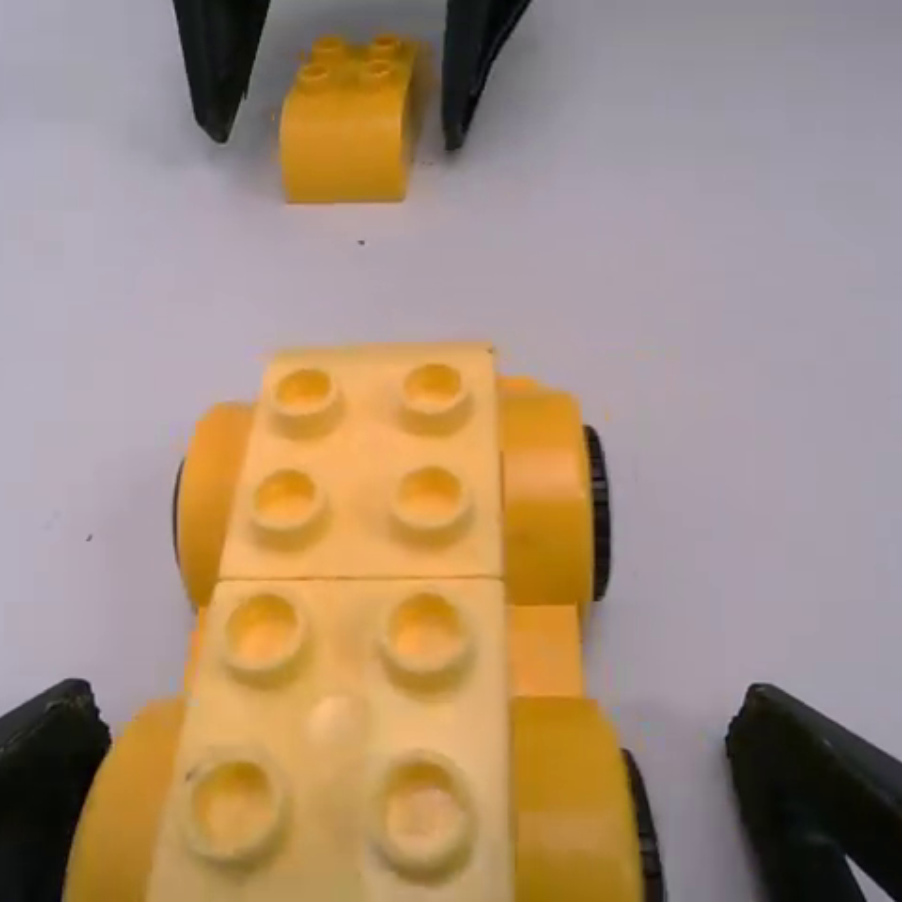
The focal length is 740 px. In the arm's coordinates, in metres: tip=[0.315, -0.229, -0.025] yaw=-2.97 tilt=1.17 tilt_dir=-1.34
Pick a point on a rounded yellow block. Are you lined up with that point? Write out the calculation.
Rounded yellow block: pixel (575, 818)
Where the gripper would land if it went straight down: (414, 724)
Error right in the picture ≈ 0.018 m
Error up in the picture ≈ -0.016 m
Picture right, in the arm's axes = (cos(yaw), sin(yaw)) = (cos(-2.97), sin(-2.97)) = (-0.985, -0.171)
Picture up, in the arm's axes = (-sin(yaw), cos(yaw)) = (0.171, -0.985)
Move = error right × picture right + error up × picture up = 0.018 × (-0.985, -0.171) + (-0.016) × (0.171, -0.985) = (-0.020, 0.013) m
New position = tip + move = (0.315, -0.229) + (-0.020, 0.013) = (0.295, -0.216) m
Distance to move = √((-0.020)² + 0.013²) = 0.024 m
Lined up (within 0.02 m)? 0.024 ≥ 0.02, so no
